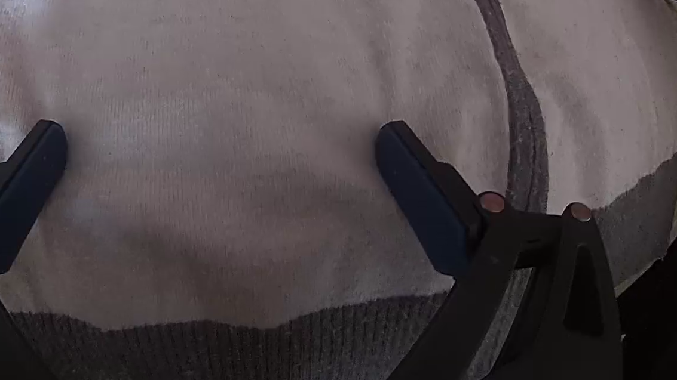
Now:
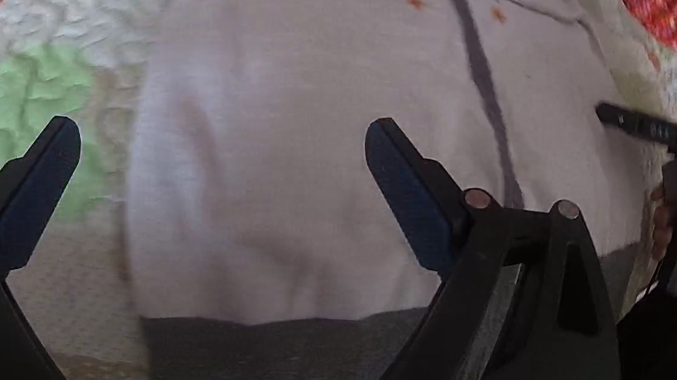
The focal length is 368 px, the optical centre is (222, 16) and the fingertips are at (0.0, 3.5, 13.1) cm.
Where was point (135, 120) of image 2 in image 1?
out of view
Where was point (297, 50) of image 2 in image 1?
out of view
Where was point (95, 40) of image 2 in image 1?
out of view
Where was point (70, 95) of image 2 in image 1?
out of view
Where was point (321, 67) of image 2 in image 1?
out of view
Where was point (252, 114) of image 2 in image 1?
[95, 31]
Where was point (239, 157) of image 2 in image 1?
[73, 95]
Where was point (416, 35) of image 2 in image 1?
out of view
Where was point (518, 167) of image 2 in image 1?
[525, 58]
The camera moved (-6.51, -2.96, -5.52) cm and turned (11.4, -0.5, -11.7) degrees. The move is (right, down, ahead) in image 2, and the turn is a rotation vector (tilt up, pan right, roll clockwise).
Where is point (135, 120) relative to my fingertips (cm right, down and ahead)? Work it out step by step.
In image 1: out of view, so can't triangulate
Estimated depth ~ 17.4 cm
Right of the camera ~ -4.3 cm
Down from the camera ~ 5.2 cm
From the fingertips = (right, down, depth) - fingertips = (-4.3, 5.2, 17.4) - (0.0, 3.5, 13.1) = (-4.3, 1.7, 4.3) cm
If I closed now, would that point be between the fingertips? no
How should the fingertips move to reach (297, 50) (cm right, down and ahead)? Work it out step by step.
In image 1: out of view, so can't triangulate
Estimated depth ~ 21.8 cm
Right of the camera = (x - centre x) * depth / focal length = (297 - 222) * 21.8 / 368 = 4.4 cm
Down from the camera = (y - centre y) * depth / focal length = (50 - 16) * 21.8 / 368 = 2.0 cm
From the fingertips = (right, down, depth) - fingertips = (4.4, 2.0, 21.8) - (0.0, 3.5, 13.1) = (4.4, -1.5, 8.7) cm
If I closed now, would that point be between the fingertips? no
